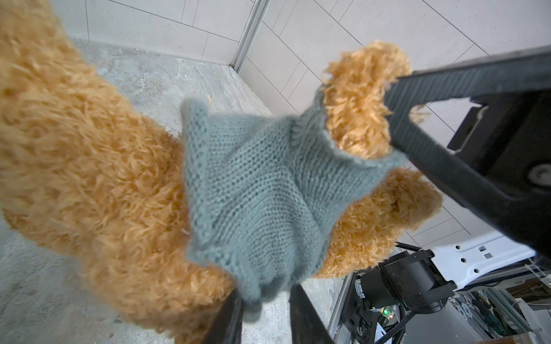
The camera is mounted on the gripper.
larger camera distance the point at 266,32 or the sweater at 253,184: point at 266,32
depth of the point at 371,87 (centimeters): 6.5
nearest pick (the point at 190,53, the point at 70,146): point at 70,146
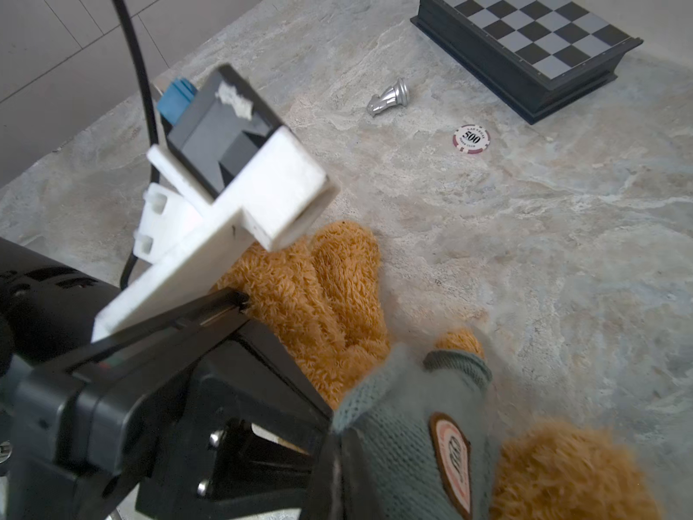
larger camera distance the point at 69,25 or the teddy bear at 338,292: point at 69,25
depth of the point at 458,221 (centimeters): 31.1
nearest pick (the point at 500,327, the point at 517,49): point at 500,327
